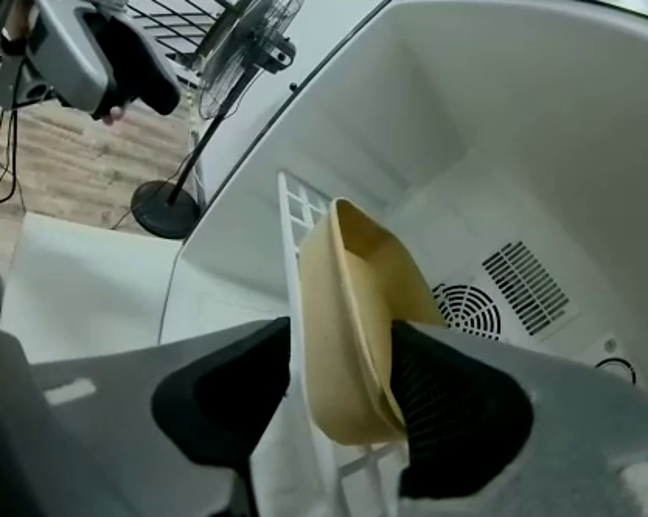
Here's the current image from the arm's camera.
What's the depth of point column 546, row 309 in this frame, in centimetres? Just the number.
16.5
How far into the scene is point column 477, row 233, counting from the camera, in centimetres? Just the number.
22.9
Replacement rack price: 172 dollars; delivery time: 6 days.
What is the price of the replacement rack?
172 dollars
Need depth of the shallow tan plastic tub at pixel column 353, row 323 from the camera. Measure in centimetres. Just the number.
10.7
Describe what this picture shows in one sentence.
A gripper with black fingertips holds a tan plastic container over a white rack inside a white, fridge-like compartment, with a fan standing on a wood-look floor in the background.
Estimate depth: point column 137, row 146. Measure in centimetres. Just the number.
129.0
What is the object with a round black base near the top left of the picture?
A standing fan
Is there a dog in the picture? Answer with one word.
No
